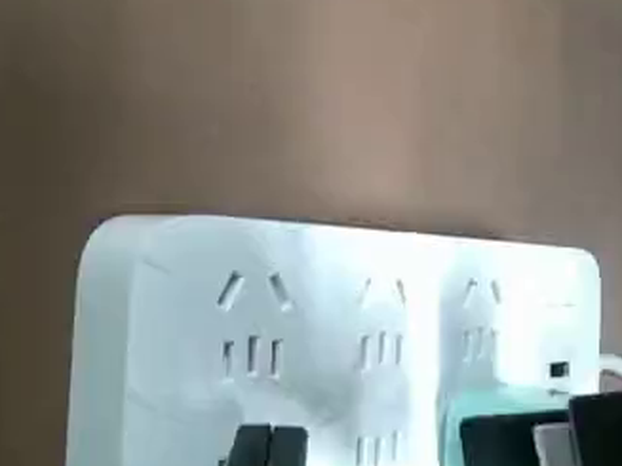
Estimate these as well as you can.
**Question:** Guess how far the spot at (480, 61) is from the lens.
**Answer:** That's 26.4 cm.

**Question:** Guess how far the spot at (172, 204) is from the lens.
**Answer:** That's 18.1 cm.

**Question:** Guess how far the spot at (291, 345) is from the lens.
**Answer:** That's 16.5 cm.

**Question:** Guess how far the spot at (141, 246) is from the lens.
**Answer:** That's 14.3 cm.

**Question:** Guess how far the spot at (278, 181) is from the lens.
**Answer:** That's 20.3 cm.

